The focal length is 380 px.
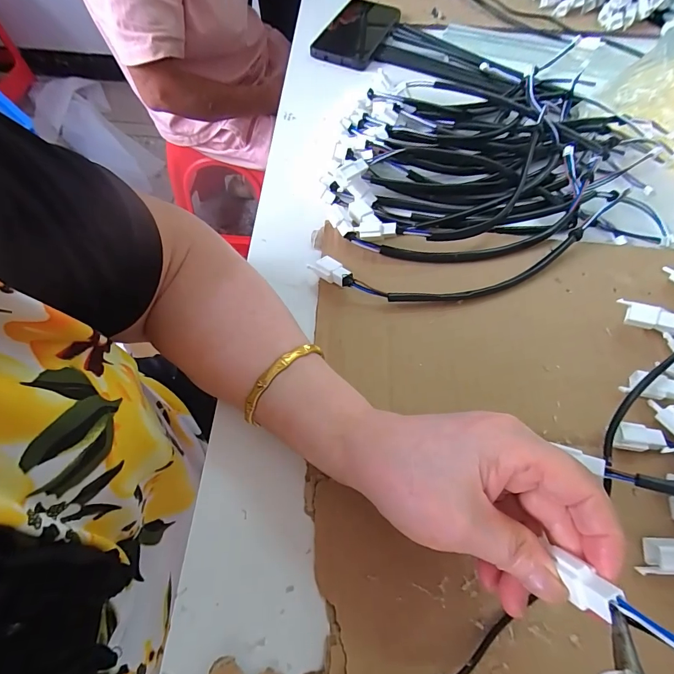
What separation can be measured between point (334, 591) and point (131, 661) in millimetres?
121

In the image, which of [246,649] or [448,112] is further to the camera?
[448,112]

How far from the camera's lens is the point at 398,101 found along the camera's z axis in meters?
0.419

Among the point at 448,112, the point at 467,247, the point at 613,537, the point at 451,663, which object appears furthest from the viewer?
the point at 448,112

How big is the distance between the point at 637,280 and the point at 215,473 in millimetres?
384

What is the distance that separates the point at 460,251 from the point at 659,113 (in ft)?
1.131

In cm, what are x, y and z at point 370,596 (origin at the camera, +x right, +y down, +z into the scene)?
(1.8, 14.1, 20.8)

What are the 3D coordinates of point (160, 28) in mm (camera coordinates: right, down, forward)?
(-285, -499, 605)

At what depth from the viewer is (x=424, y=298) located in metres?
0.303

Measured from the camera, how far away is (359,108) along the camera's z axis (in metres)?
0.430

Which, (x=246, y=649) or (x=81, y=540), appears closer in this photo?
(x=81, y=540)

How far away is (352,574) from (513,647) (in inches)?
3.54

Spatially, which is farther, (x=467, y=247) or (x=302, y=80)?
(x=302, y=80)

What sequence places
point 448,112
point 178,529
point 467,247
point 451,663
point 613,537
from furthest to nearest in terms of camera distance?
point 448,112
point 467,247
point 178,529
point 451,663
point 613,537

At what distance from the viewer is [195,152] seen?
95.1 cm

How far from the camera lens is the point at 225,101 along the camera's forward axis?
2.579 ft

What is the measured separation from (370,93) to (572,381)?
0.362 meters

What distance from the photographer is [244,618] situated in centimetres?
20.5

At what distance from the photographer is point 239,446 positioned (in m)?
0.246

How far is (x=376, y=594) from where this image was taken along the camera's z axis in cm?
20.9

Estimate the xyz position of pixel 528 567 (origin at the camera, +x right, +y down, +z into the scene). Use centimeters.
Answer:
(8.4, 10.1, 16.9)

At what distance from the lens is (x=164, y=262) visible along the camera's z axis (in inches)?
9.09

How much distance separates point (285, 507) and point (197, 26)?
82.1 centimetres
